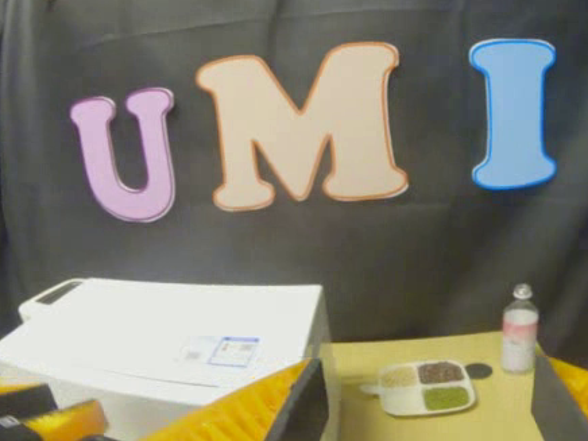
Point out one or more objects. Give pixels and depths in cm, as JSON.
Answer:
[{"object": "microwave", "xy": [173, 344], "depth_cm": 48.7}]

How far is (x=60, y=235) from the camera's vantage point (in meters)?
0.941

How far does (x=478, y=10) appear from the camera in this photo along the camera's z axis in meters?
0.610

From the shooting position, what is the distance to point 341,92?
70.6 centimetres

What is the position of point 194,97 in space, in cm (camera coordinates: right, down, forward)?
(-19.8, -25.1, 77.1)

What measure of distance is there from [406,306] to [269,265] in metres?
0.281

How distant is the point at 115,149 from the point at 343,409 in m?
0.704

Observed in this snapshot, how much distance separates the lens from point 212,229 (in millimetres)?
837

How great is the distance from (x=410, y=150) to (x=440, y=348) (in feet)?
1.423

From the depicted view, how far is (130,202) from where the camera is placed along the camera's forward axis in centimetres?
86.8

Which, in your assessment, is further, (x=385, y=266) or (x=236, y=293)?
(x=385, y=266)

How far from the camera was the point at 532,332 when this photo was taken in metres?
0.599

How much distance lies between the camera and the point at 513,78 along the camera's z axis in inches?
24.59

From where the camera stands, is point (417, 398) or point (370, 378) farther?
point (370, 378)

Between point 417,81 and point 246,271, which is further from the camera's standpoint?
point 246,271

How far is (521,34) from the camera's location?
23.70 inches

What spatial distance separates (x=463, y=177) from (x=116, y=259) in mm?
757

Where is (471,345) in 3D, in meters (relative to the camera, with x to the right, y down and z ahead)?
(0.324, 0.283, 0.746)
